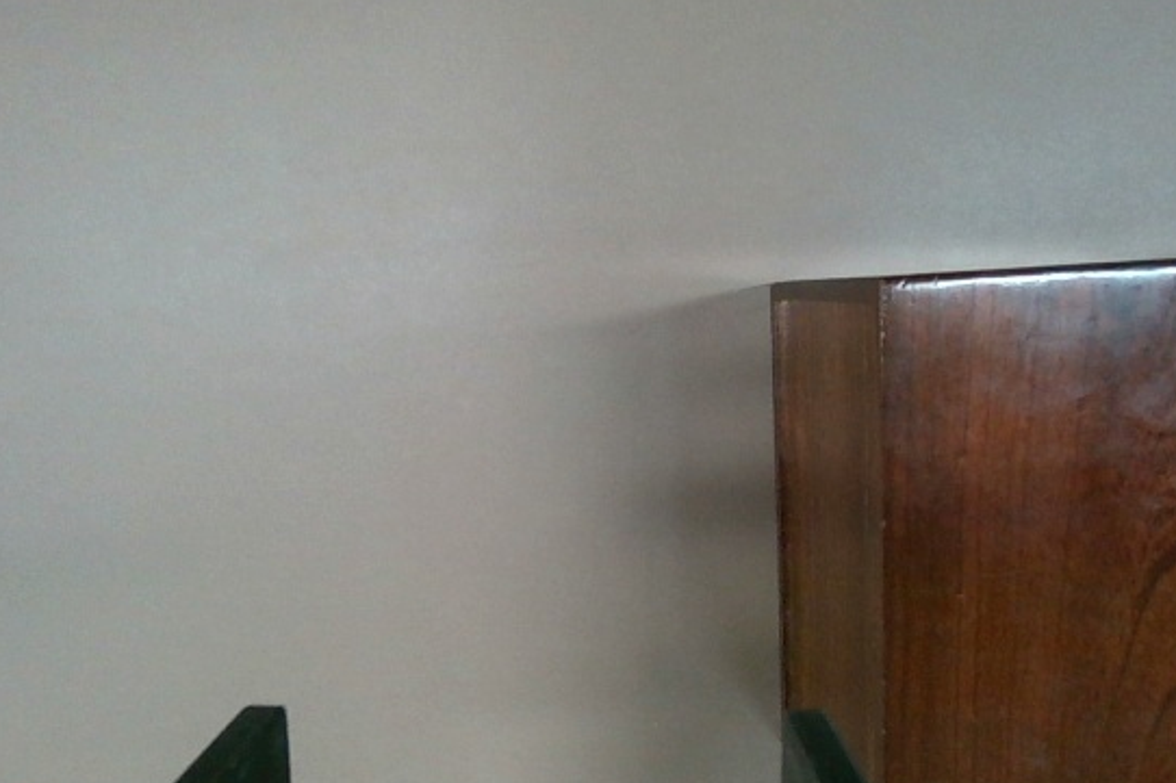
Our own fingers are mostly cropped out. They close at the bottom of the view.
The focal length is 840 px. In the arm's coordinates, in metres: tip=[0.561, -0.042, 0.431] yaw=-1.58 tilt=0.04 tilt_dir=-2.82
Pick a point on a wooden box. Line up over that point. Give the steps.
Wooden box: pixel (1059, 580)
Spot straight below the gripper: (566, 446)
Offset right in the image ≈ 0.237 m
Offset up in the image ≈ -0.040 m
Image right, in the arm's axes = (cos(yaw), sin(yaw)) = (cos(-1.58), sin(-1.58)) = (-0.009, -1.000)
Image up, in the arm's axes = (-sin(yaw), cos(yaw)) = (1.000, -0.009)
Move = offset right × image right + offset up × image up = 0.237 × (-0.009, -1.000) + (-0.040) × (1.000, -0.009) = (-0.042, -0.237) m
Goal = tip + move = (0.561, -0.042) + (-0.042, -0.237) = (0.519, -0.279) m
Distance to move = √((-0.042)² + (-0.237)²) = 0.241 m
Lined up already (within 0.02 m)? 0.241 ≥ 0.02, so no
